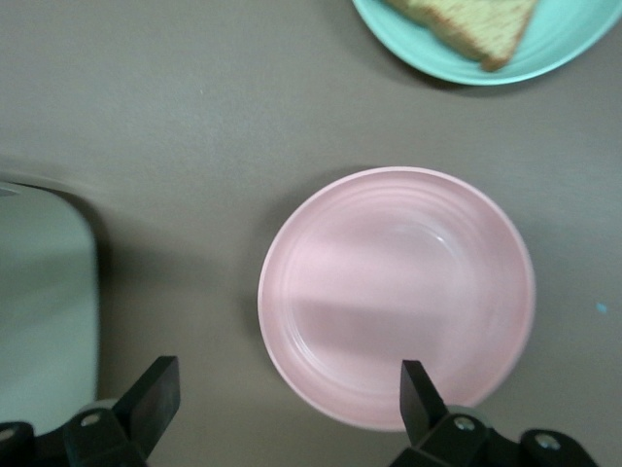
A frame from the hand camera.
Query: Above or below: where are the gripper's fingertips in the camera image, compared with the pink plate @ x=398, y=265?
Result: Below
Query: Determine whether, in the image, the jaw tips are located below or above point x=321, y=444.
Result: Above
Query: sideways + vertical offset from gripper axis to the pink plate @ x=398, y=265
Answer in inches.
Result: Right 3.0 inches and up 1.2 inches
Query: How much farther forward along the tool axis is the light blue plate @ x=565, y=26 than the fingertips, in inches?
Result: 4.2 inches
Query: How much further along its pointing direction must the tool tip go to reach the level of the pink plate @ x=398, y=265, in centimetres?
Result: 13.0 centimetres
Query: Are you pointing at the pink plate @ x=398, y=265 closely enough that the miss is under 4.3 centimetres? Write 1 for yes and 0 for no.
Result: 0
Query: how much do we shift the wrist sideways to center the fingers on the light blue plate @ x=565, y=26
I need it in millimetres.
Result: Right 181 millimetres
